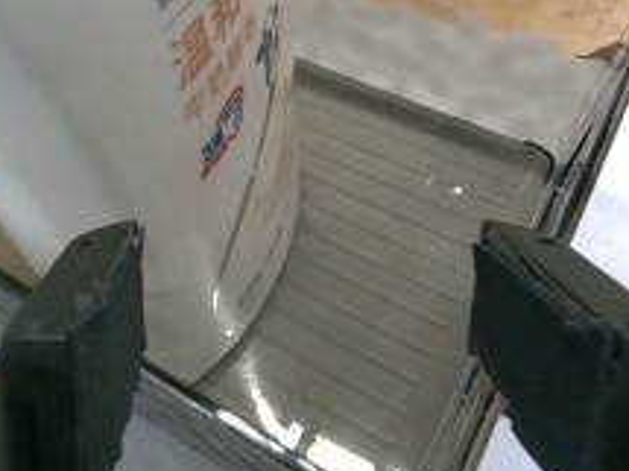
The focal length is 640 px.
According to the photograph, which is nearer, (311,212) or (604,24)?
(604,24)

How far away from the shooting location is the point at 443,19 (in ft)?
0.696

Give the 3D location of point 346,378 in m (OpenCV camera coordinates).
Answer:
(0.009, 0.043, 0.192)

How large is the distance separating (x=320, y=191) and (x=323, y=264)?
2.9 cm

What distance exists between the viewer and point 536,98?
0.219m

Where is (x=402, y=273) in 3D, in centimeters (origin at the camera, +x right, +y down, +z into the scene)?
(2.8, 1.2, 21.0)

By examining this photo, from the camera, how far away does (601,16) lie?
0.187 m

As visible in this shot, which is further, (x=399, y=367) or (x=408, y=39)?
(x=408, y=39)

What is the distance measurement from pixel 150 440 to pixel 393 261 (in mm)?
94

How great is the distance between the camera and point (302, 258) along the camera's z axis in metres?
0.212

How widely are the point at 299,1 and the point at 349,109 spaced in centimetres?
4.4

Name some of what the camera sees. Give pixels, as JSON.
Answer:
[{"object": "white bottle", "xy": [77, 42]}]

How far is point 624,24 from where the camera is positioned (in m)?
0.184

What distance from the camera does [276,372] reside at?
192 mm

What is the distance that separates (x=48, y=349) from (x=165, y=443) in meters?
0.127

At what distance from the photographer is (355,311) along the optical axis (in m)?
0.203

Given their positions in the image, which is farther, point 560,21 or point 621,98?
point 560,21

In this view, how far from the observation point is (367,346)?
19.7 cm
